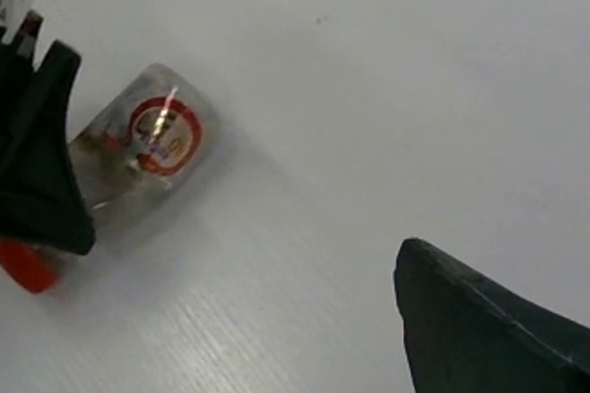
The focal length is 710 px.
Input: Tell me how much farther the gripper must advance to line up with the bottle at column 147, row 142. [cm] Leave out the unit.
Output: 18.7
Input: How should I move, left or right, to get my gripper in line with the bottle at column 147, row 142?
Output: left
